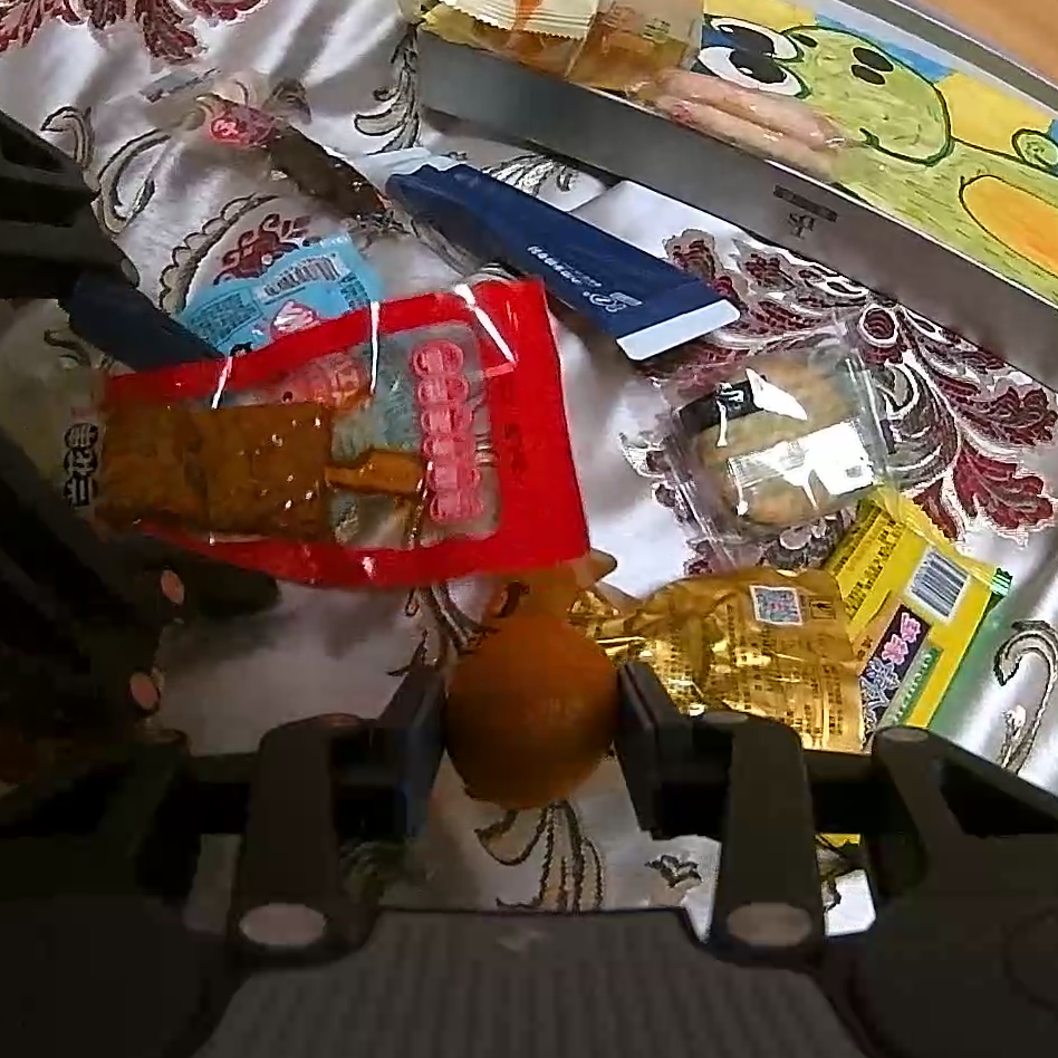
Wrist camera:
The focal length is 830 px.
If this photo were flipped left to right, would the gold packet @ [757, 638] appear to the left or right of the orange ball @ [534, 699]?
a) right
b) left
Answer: b)
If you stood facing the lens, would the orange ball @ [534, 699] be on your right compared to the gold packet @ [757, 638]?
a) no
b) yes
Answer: b)
